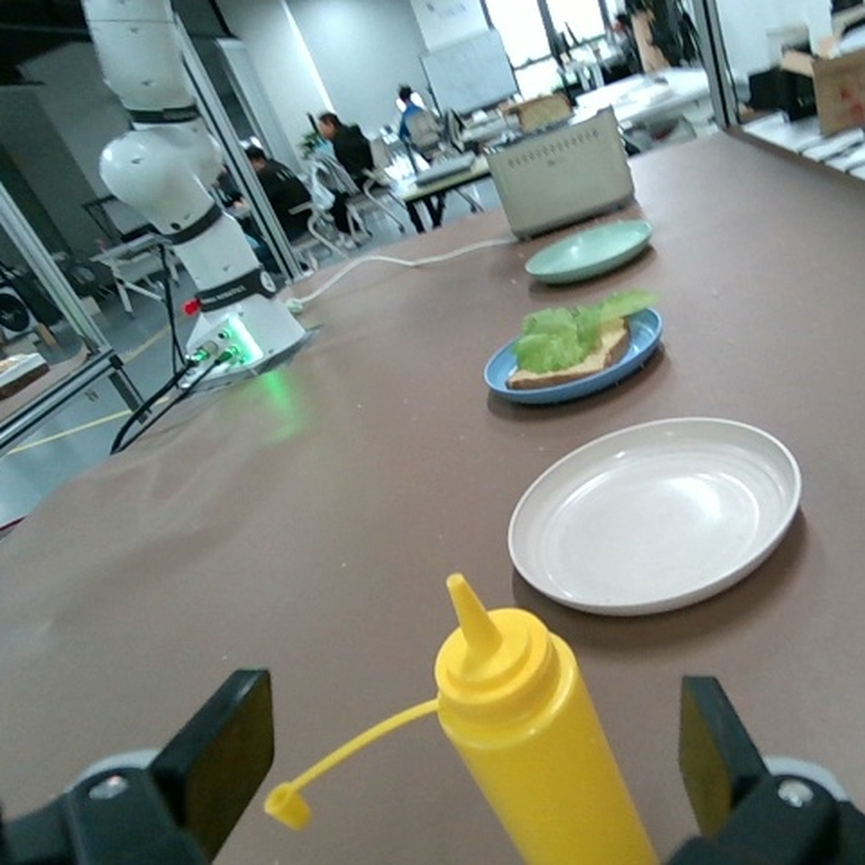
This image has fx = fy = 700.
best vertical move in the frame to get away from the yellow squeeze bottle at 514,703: up
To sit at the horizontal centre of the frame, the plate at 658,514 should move left.
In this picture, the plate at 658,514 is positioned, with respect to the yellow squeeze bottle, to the right.
